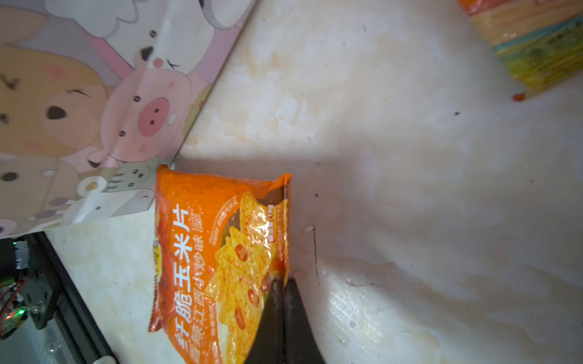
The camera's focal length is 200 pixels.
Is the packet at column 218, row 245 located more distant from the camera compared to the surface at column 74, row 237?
No.
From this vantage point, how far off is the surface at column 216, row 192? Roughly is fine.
0.12m.
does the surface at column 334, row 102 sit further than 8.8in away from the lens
No.
